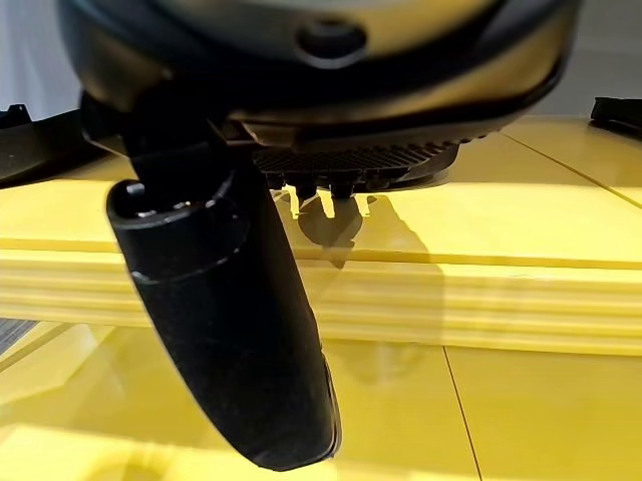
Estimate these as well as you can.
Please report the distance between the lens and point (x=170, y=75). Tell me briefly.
0.046 metres from the camera.
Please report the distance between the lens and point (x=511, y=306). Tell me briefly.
0.132 metres from the camera.
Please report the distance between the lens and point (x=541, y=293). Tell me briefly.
0.127 metres from the camera.
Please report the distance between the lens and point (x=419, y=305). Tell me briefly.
0.138 metres from the camera.
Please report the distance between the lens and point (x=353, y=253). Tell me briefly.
0.143 metres from the camera.
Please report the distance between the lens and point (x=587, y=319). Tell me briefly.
0.130 metres from the camera.
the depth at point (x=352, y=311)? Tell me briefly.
Around 0.144 metres.
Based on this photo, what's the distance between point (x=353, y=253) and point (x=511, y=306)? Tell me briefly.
Roughly 0.071 metres in a straight line.
